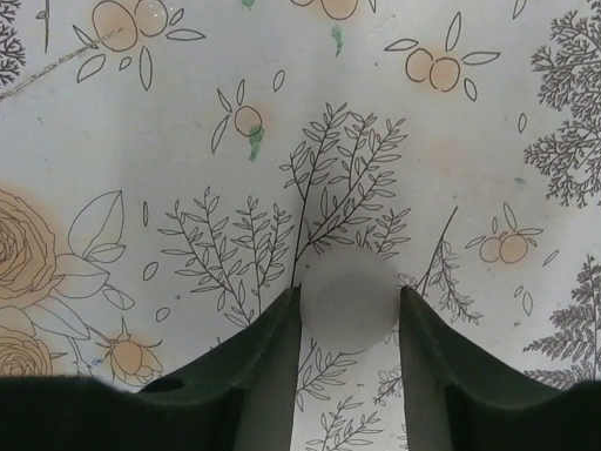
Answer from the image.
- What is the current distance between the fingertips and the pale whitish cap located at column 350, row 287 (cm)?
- 0.4 centimeters
